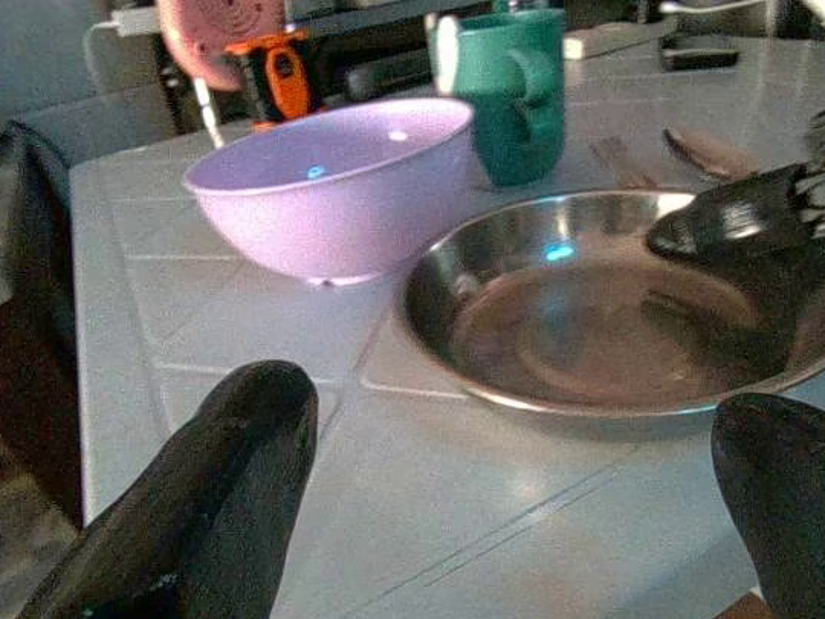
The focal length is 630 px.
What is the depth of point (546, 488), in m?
0.18
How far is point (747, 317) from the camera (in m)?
0.24
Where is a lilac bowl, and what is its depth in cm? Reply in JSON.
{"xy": [338, 194], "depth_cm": 25.5}
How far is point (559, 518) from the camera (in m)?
0.17
